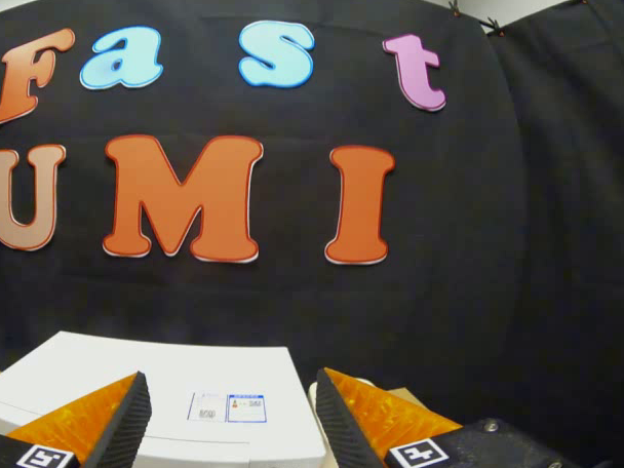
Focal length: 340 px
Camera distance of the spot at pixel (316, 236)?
Approximately 0.722 meters.

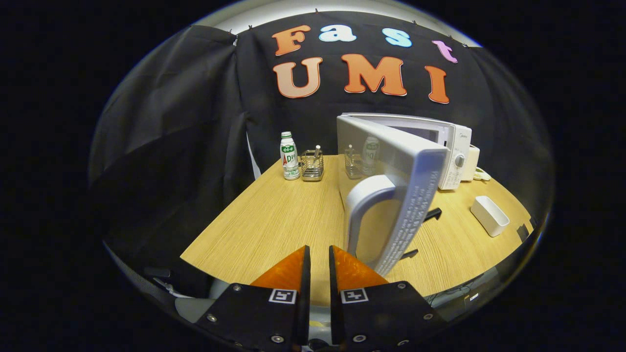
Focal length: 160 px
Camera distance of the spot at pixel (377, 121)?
Approximately 0.374 meters.

